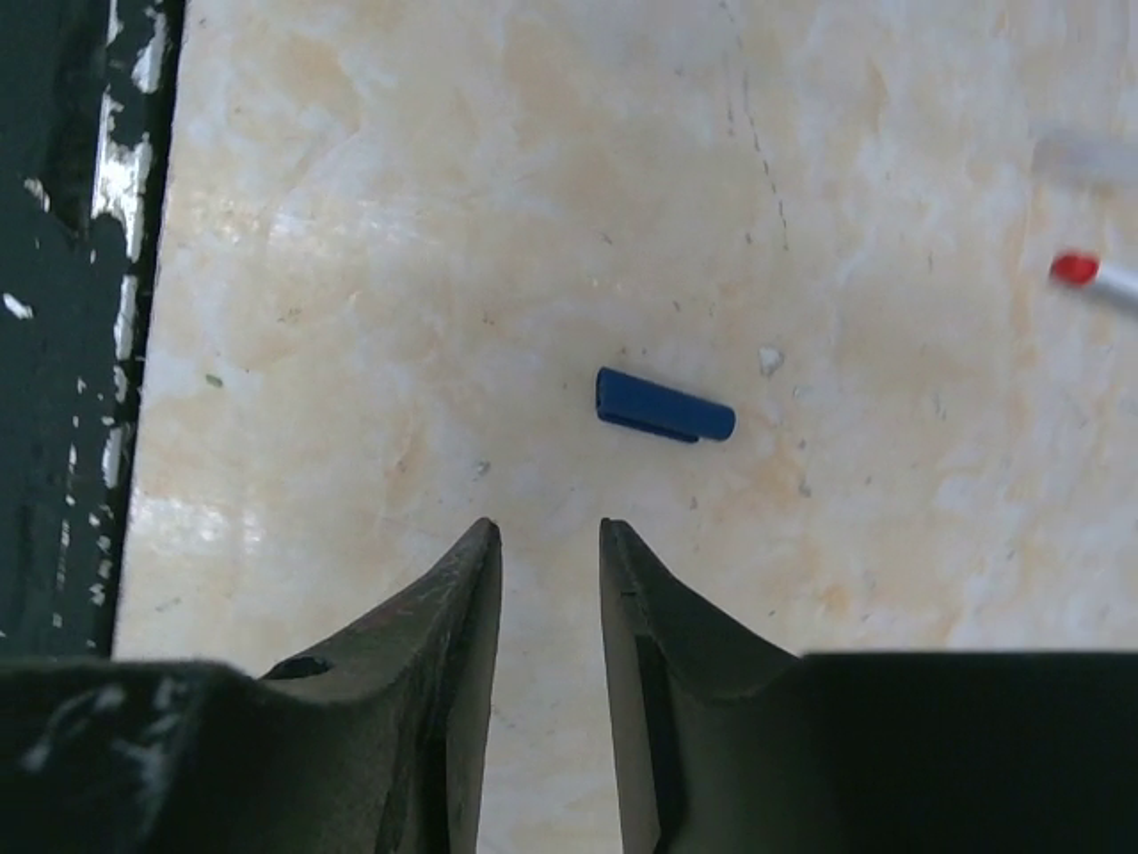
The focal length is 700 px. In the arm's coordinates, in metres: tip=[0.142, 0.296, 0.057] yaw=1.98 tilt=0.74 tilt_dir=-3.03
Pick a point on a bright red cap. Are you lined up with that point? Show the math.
Bright red cap: at (1073, 267)
Spot straight below the gripper: (509, 477)
Offset right in the picture ≈ 0.180 m
Offset up in the picture ≈ 0.061 m
Picture right, in the arm's axes = (cos(yaw), sin(yaw)) = (cos(1.98), sin(1.98)) = (-0.398, 0.917)
Picture up, in the arm's axes = (-sin(yaw), cos(yaw)) = (-0.917, -0.398)
Move = offset right * picture right + offset up * picture up = 0.180 * (-0.398, 0.917) + 0.061 * (-0.917, -0.398) = (-0.128, 0.141) m
Target = tip + move = (0.142, 0.296) + (-0.128, 0.141) = (0.014, 0.437) m
Distance to move = sqrt((-0.128)^2 + 0.141^2) = 0.190 m
Lined up (within 0.02 m)? 0.190 >= 0.02, so no
